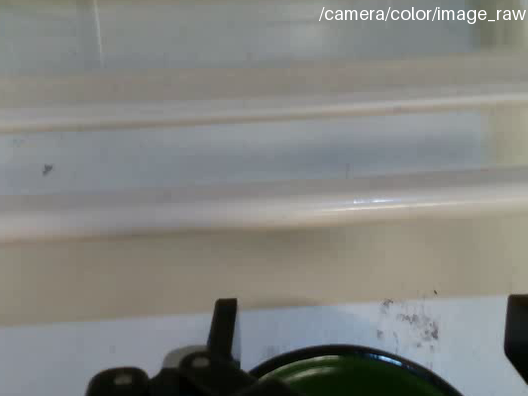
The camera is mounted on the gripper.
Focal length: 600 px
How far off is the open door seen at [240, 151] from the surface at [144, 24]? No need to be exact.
about 12 cm
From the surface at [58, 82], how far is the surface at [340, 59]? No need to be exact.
about 24 cm
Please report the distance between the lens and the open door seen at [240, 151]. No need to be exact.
about 40 cm
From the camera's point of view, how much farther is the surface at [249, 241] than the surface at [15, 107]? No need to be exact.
about 16 cm
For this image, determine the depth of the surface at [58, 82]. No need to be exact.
about 23 cm
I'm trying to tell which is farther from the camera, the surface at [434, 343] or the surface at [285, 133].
the surface at [285, 133]
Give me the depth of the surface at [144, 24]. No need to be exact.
about 44 cm
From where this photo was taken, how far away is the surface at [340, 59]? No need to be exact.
about 43 cm
